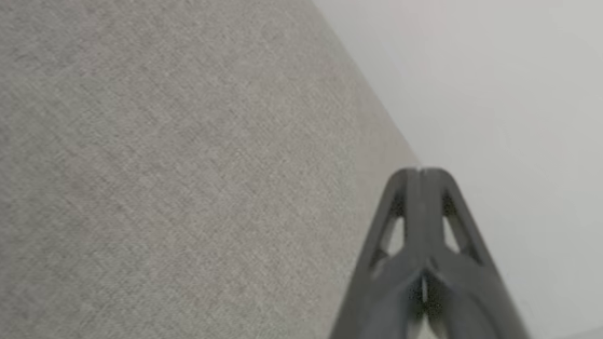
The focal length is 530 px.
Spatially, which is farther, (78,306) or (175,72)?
(175,72)

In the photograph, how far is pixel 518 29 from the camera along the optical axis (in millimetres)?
561

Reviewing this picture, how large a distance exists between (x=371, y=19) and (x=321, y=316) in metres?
0.414

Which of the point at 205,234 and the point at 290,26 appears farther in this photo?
the point at 290,26

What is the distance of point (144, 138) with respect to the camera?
0.236 meters

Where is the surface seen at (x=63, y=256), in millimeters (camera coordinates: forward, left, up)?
(197, 76, -27)

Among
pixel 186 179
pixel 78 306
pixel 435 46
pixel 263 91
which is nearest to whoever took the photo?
pixel 78 306

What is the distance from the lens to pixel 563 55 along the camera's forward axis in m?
0.562

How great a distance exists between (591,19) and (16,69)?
0.542 meters

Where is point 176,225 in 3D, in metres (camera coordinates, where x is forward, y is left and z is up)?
(0.232, 0.048, -0.021)

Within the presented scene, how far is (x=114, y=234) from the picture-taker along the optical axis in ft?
0.695

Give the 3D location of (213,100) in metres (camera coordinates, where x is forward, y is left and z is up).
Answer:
(0.275, 0.043, 0.034)

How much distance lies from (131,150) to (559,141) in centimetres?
56.1

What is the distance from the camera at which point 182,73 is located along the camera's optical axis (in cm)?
26.6

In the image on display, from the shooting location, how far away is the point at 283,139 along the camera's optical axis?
306 mm

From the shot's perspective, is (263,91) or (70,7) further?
(263,91)

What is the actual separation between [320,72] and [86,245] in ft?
0.708

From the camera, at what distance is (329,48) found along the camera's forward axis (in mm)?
412

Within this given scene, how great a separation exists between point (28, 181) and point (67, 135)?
0.076 feet

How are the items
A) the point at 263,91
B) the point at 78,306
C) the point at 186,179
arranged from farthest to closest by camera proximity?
1. the point at 263,91
2. the point at 186,179
3. the point at 78,306

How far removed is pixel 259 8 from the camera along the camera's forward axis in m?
0.351

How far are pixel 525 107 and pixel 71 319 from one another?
0.557 metres

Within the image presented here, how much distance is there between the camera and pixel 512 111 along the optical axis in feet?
2.044
